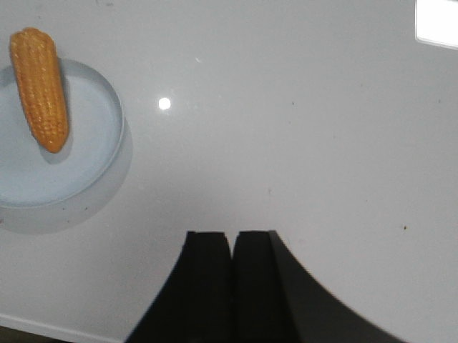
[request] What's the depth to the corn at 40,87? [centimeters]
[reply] Around 37.8 cm.
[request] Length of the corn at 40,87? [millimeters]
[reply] Around 140 mm long.
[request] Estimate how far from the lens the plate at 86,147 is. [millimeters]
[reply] Looks like 405 mm.
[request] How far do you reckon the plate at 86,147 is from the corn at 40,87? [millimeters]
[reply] My estimate is 78 mm.
